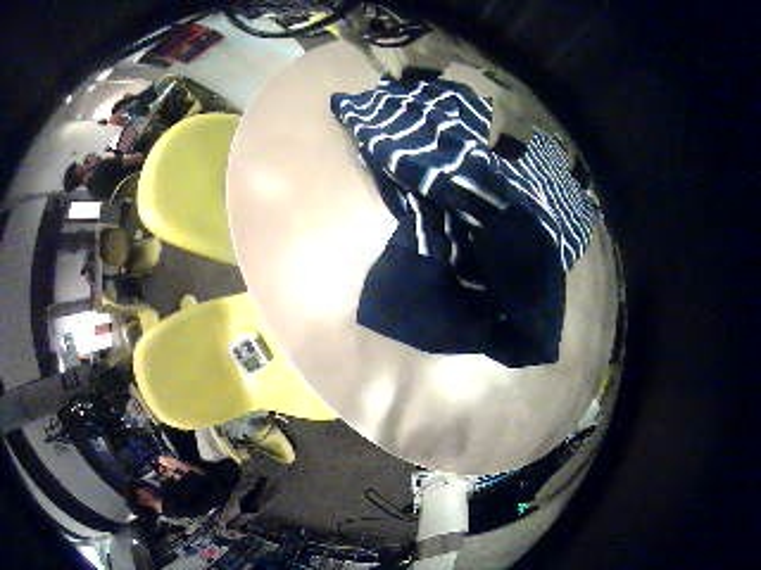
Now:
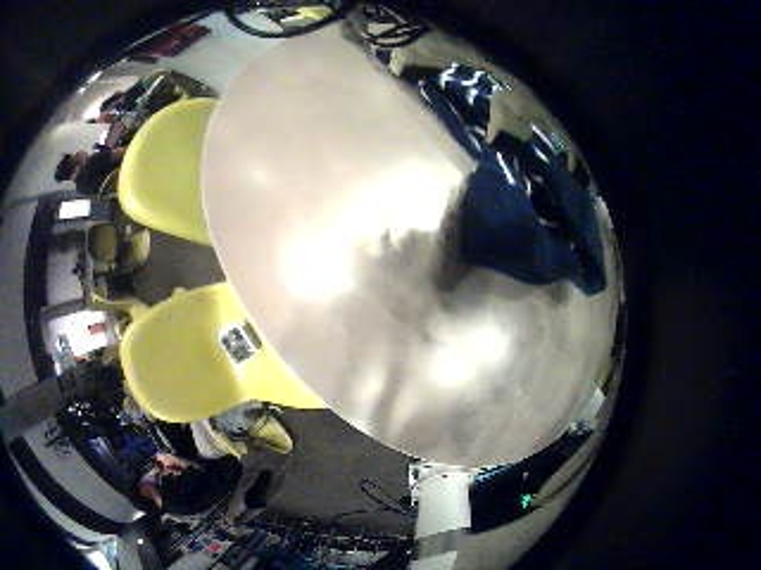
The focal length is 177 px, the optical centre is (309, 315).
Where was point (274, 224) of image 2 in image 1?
[294, 248]
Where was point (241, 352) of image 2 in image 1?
[252, 363]
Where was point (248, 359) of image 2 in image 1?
[259, 371]
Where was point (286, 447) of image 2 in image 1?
[287, 456]
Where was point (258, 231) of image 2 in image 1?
[278, 253]
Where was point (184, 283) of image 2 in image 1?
[193, 292]
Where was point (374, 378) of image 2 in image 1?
[384, 392]
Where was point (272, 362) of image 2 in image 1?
[284, 373]
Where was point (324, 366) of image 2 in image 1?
[338, 379]
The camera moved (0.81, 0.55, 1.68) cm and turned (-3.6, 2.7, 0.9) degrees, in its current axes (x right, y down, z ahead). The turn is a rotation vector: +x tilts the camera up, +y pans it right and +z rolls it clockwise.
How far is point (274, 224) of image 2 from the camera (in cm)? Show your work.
In image 1: (294, 248)
Lens distortion: too large to triangulate
Estimated depth ≈ 15.8 cm
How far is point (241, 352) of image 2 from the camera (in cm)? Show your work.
In image 1: (252, 363)
Lens distortion: small
Without the rotation = (252, 363) rotated by (3.6, -2.7, -0.9) degrees = (244, 353)
Parallax in x = 244 - 241 = 3 px, too small to triangulate
Estimated depth ≈ 63.5 cm
